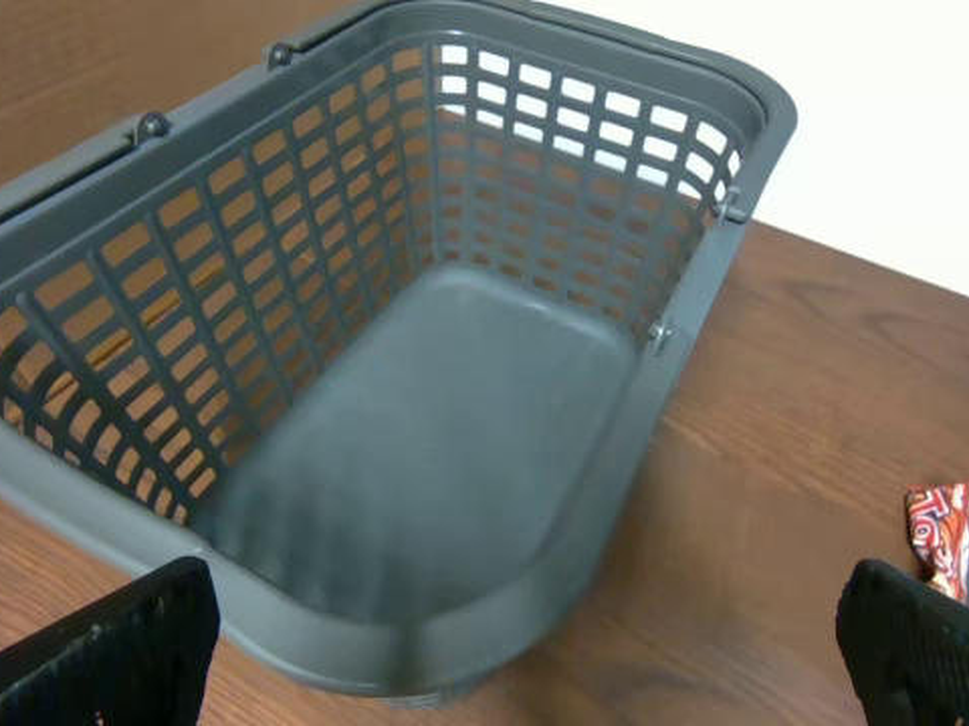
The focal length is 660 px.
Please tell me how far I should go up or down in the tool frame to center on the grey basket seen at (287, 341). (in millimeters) The up/down offset of the grey basket seen at (287, 341) from the tool axis, in the gripper's frame, is 134 mm down.
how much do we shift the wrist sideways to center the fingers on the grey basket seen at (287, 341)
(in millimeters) The off-center distance of the grey basket from the gripper centerline is 181 mm left.
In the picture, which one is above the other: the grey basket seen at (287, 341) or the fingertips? In the picture, the grey basket seen at (287, 341) is above the fingertips.
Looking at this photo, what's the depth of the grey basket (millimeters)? From the viewpoint of this photo, the grey basket is 501 mm away.
